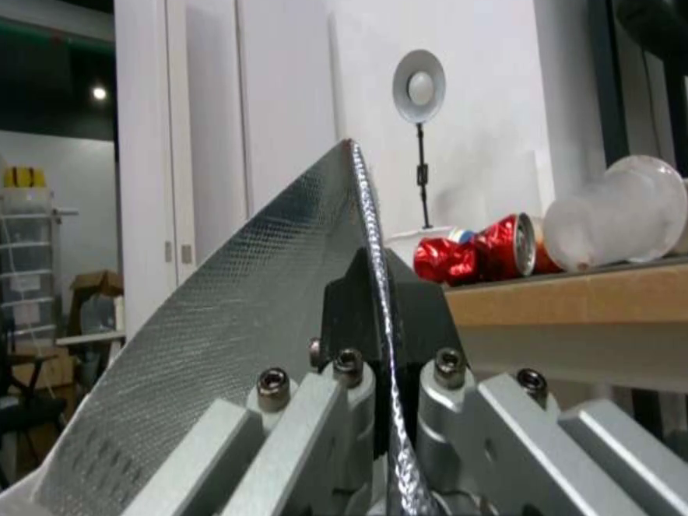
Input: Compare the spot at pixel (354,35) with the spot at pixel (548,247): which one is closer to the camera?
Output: The spot at pixel (548,247).
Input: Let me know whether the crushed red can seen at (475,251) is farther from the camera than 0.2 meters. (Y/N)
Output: Y.
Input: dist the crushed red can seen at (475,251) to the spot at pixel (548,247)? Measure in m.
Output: 0.08 meters.
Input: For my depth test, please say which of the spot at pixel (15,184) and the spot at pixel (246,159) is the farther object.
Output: The spot at pixel (15,184).
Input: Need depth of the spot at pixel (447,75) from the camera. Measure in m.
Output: 1.18 meters.
